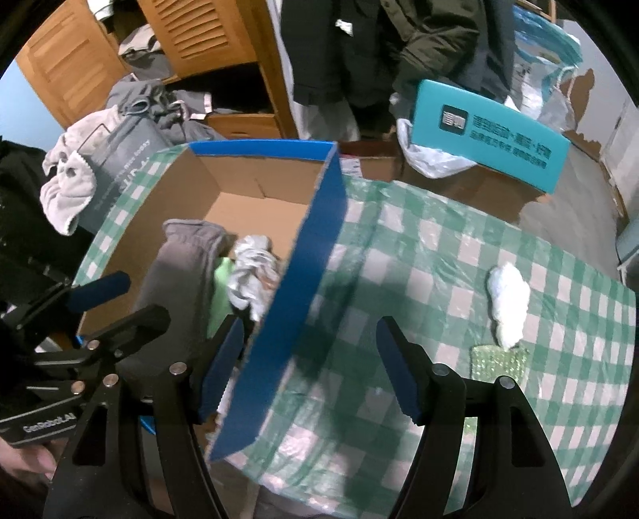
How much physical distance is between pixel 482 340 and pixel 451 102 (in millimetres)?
388

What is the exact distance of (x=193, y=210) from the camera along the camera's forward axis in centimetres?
34.2

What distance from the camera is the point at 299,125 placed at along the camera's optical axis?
659mm

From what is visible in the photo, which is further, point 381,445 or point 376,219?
point 376,219

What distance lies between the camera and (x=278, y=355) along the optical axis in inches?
7.92

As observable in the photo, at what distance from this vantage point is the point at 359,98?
1.481 ft

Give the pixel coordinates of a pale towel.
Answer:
(68, 188)

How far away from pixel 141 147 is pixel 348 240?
586mm

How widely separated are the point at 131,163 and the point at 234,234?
1.409 feet

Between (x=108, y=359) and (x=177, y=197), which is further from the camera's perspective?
(x=177, y=197)

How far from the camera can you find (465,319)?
23.5 centimetres

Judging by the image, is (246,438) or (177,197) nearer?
(246,438)

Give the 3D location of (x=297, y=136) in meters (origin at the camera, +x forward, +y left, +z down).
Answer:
(0.821, 0.043, -0.445)

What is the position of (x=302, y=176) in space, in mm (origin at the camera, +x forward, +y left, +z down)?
(281, 8, -97)

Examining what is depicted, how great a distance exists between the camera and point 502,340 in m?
0.196

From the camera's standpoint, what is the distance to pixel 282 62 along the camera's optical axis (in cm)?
49.7

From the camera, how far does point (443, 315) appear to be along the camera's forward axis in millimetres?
242

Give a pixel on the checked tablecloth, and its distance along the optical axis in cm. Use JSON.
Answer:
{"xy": [419, 260], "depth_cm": 26.6}

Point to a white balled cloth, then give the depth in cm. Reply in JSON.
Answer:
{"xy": [507, 304], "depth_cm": 20.0}

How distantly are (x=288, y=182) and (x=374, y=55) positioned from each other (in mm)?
354

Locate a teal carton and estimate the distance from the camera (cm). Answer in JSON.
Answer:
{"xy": [491, 132], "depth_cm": 31.5}
